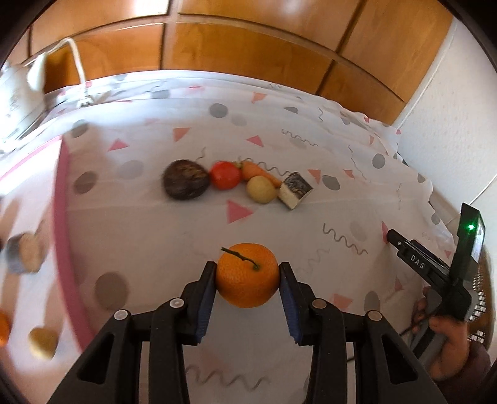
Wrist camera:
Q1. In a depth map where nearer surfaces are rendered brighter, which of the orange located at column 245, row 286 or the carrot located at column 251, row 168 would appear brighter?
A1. the orange

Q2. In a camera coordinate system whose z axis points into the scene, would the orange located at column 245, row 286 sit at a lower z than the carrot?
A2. yes

